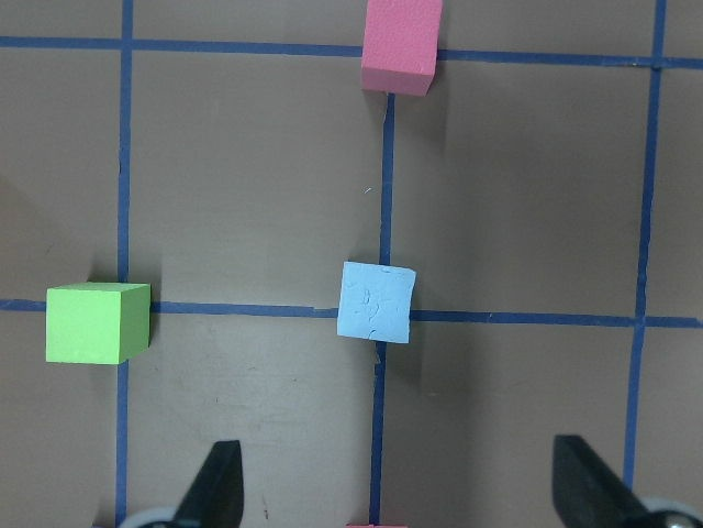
Is the spot at (524,61) less than 0.2m away from where the picture was taken? (Y/N)
Answer: N
What's the depth to the spot at (9,449)?
Answer: 0.479m
Next, the distance between the spot at (11,419) and the spot at (159,472).
Answer: 0.148m
